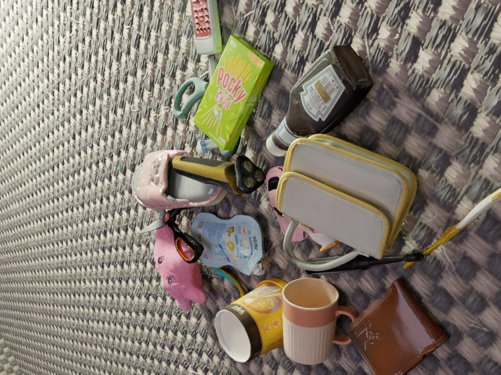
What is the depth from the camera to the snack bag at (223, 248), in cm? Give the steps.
Opposite edges: (191, 235), (262, 235)
Real size parallel to the image plane ≈ 12.8 cm
Size in the image = 262 - 191 = 71 px
Focal length ≈ 510 px
Depth = focal length * real size / size in the image = 510 * 12.8 / 71 = 91.9 cm
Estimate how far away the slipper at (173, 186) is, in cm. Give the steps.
Opposite edges: (134, 196), (224, 189)
Real size parallel to the image plane ≈ 16.7 cm
Size in the image = sqrt((224 - 134)^2 + (196 - 189)^2) = 90 px
Depth = focal length * real size / size in the image = 510 * 16.7 / 90 = 94.6 cm
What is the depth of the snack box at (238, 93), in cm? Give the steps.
Opposite edges: (253, 47), (210, 139)
Real size parallel to the image plane ≈ 15.7 cm
Size in the image = sqrt((253 - 210)^2 + (139 - 47)^2) = 102 px
Depth = focal length * real size / size in the image = 510 * 15.7 / 102 = 78.5 cm
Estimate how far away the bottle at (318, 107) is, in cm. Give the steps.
Opposite edges: (361, 58), (268, 151)
Real size parallel to the image plane ≈ 17.8 cm
Size in the image = sqrt((361 - 268)^2 + (151 - 58)^2) = 132 px
Depth = focal length * real size / size in the image = 510 * 17.8 / 132 = 68.8 cm
